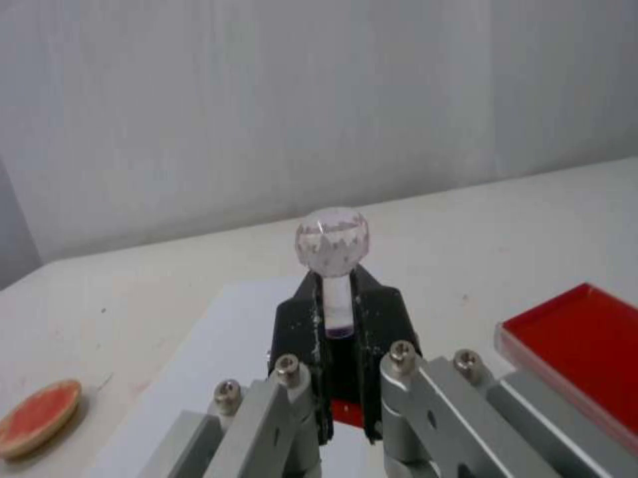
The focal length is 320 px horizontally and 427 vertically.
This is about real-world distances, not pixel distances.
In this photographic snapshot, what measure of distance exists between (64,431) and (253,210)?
0.358 metres

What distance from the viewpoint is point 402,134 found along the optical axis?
493 millimetres

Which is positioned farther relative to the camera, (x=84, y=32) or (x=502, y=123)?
(x=84, y=32)

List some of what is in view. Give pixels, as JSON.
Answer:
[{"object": "stamp", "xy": [331, 265]}]

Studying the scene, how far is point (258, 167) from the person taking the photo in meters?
0.546

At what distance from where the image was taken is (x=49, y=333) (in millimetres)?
409

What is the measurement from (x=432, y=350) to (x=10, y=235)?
883 mm

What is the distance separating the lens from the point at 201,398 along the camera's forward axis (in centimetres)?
26.3

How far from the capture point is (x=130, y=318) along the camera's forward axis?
15.61 inches

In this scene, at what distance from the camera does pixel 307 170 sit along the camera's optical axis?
0.533m

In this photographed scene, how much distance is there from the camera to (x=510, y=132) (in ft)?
1.529

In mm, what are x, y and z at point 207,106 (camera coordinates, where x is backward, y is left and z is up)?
(-532, 187, 171)

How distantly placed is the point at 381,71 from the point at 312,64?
105mm

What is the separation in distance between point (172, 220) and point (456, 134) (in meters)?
0.505

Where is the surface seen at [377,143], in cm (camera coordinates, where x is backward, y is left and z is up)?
(-50.3, -8.9, 11.8)

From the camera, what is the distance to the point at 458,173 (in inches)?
19.56

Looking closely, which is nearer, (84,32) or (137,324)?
(137,324)

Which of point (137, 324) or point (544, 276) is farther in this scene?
point (137, 324)
